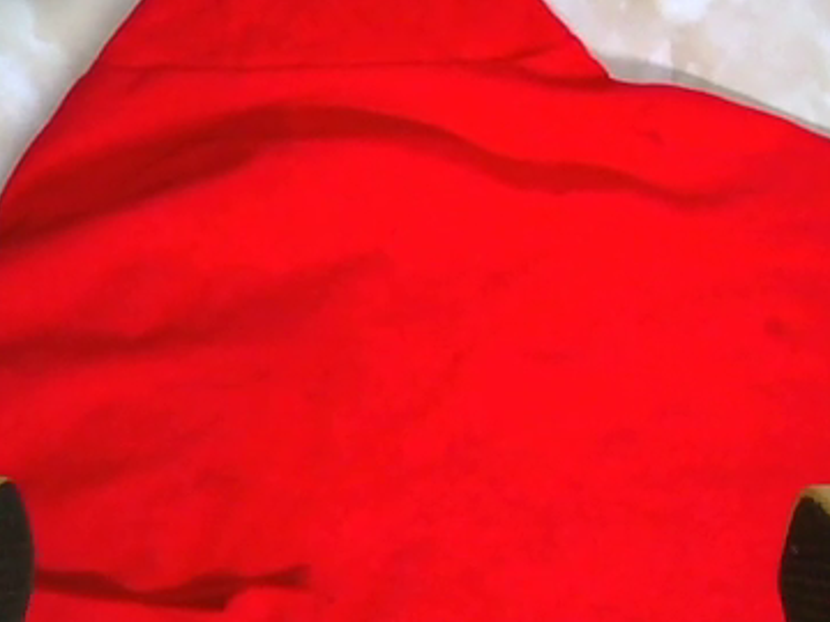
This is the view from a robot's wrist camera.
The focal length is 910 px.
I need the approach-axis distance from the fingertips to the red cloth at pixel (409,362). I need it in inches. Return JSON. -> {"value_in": 5.3}
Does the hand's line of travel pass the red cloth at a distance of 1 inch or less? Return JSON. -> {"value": false}
